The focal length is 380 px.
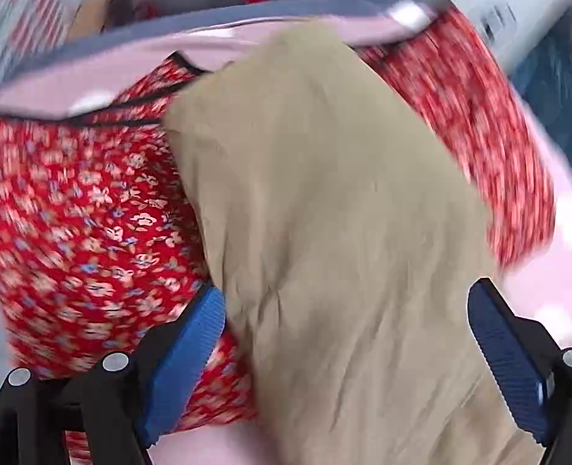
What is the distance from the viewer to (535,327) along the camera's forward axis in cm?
7.7

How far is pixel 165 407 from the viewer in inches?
3.08

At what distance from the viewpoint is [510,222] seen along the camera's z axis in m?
0.31

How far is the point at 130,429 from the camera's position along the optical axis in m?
0.06

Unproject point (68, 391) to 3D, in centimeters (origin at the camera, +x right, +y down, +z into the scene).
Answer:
(-5.2, 3.8, 7.2)

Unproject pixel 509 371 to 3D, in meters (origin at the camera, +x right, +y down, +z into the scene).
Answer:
(0.053, 0.037, 0.077)

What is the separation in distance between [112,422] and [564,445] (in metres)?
0.08

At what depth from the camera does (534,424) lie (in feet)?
0.20

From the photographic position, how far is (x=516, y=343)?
0.248 feet

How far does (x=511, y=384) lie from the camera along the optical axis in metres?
0.07

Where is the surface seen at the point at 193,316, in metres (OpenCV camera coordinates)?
(-0.026, 0.024, 0.101)

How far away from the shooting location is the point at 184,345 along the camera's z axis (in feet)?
0.30

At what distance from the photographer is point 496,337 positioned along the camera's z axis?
0.09 m
